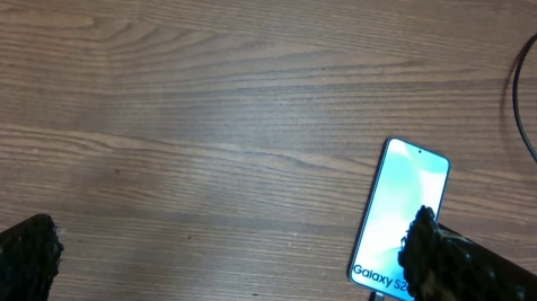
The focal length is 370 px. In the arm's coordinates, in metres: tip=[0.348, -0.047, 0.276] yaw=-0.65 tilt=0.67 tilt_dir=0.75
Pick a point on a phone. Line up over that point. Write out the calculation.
Phone: pixel (411, 179)
Spot straight below the gripper: (197, 195)
Offset right in the image ≈ 0.229 m
Offset up in the image ≈ 0.017 m
Image right, in the arm's axes = (cos(yaw), sin(yaw)) = (cos(-0.65), sin(-0.65)) = (0.796, -0.605)
Image up, in the arm's axes = (-sin(yaw), cos(yaw)) = (0.605, 0.796)
Move = offset right × image right + offset up × image up = 0.229 × (0.796, -0.605) + 0.017 × (0.605, 0.796) = (0.193, -0.125) m
Goal = tip + move = (0.348, -0.047) + (0.193, -0.125) = (0.541, -0.172) m
Length of the move = √(0.193² + (-0.125)²) = 0.230 m
Lined up already (within 0.02 m)? 0.230 ≥ 0.02, so no
